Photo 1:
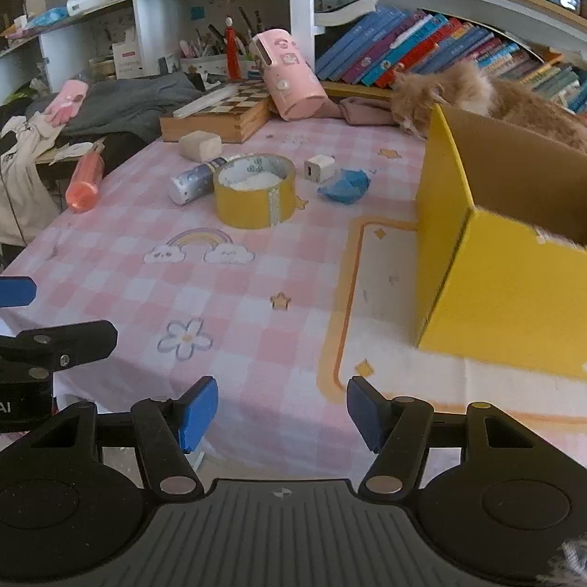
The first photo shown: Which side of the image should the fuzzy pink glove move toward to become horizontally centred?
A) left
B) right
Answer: B
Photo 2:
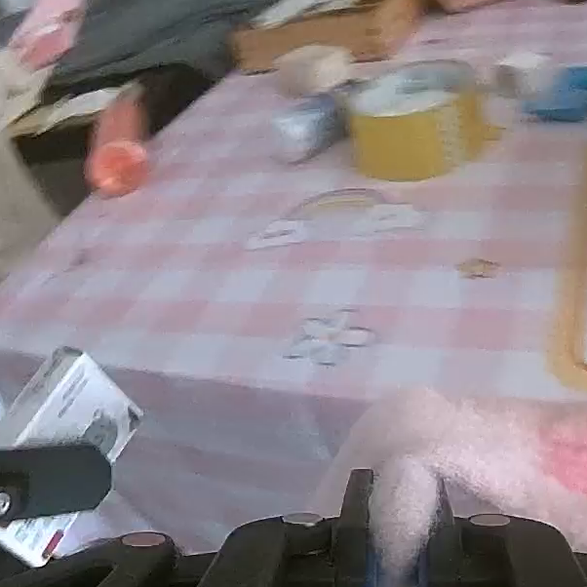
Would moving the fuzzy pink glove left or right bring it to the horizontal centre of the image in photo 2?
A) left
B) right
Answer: A
